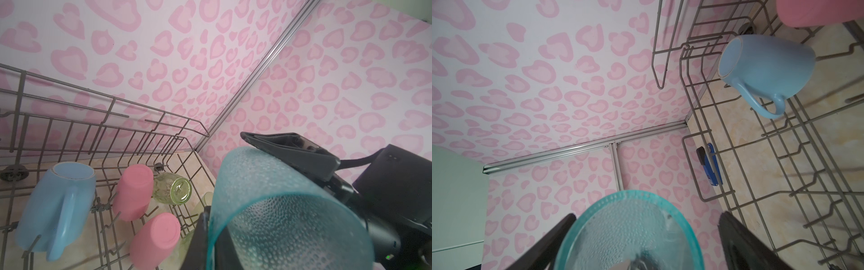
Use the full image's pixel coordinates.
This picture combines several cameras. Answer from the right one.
Operator: Distance of the light-blue mug at column 765, row 65 from the gripper fingertips in m?
Robot: 0.246
